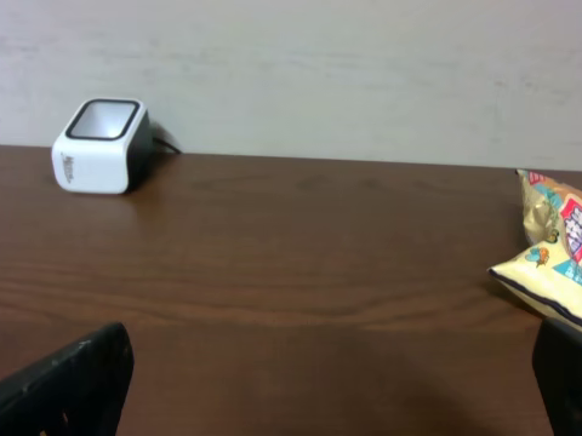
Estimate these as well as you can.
Does the snack bag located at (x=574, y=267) lie closer than 0.2m to the tips of the claw?
Answer: no
